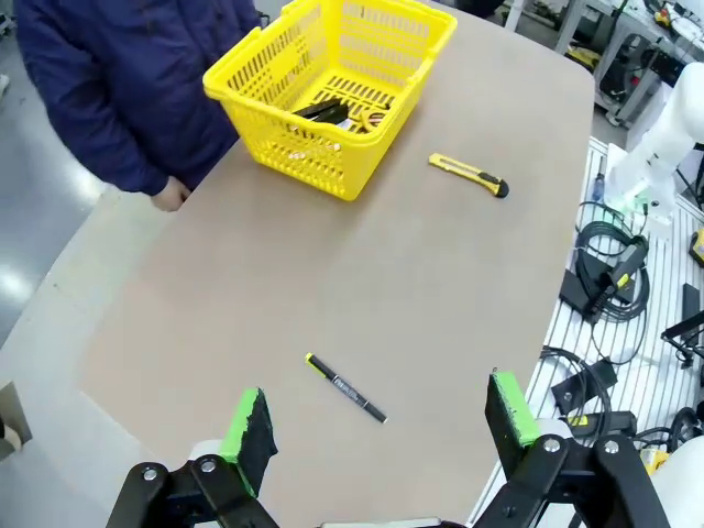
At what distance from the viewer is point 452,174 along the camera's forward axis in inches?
25.52

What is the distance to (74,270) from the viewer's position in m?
1.49

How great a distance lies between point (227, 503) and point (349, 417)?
16.97 inches

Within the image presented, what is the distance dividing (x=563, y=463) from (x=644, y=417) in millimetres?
816

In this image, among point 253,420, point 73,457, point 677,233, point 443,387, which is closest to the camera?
point 253,420

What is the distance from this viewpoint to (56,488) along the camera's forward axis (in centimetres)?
109.5

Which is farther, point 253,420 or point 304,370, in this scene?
point 304,370

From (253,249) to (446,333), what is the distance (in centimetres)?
30.3

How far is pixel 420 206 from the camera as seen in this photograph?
62.0 centimetres

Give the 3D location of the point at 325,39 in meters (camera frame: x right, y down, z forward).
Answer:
(-0.048, -0.431, 0.662)

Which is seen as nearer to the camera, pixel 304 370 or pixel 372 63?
pixel 304 370

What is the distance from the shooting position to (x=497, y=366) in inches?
20.45

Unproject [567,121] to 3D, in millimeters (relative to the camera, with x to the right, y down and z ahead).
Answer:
(467, -317, 731)

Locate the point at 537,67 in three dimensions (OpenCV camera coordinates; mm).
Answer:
(452, -486, 805)

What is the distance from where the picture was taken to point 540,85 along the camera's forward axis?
0.78 metres

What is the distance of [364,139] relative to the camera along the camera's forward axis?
429 millimetres

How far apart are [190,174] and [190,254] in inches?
12.15

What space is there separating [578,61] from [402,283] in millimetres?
2328

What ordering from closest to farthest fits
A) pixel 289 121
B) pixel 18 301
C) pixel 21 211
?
pixel 289 121
pixel 18 301
pixel 21 211

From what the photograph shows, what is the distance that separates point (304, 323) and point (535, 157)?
0.52 meters

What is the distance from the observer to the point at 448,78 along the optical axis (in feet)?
2.48

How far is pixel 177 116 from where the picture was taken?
65.7 cm

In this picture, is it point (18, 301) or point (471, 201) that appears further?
point (18, 301)
